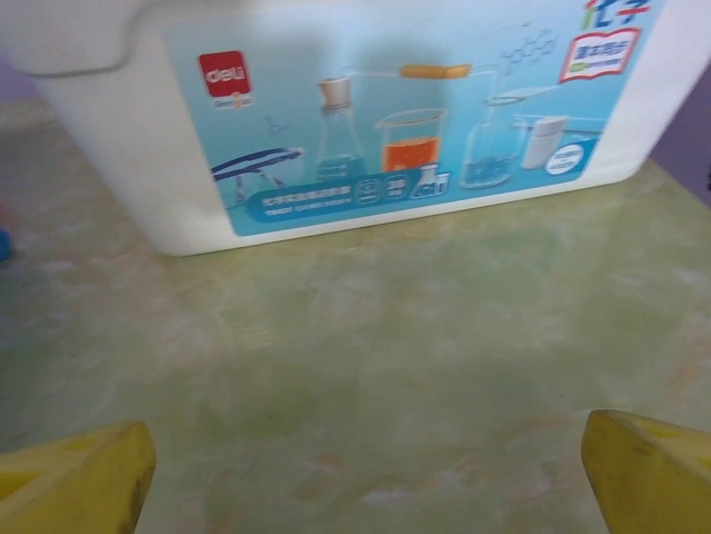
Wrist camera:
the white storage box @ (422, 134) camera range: 19 centimeters
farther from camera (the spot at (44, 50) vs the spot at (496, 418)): The spot at (496, 418)
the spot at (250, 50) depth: 14 centimeters
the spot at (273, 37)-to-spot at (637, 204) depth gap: 10 centimeters
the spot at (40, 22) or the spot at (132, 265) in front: The spot at (40, 22)
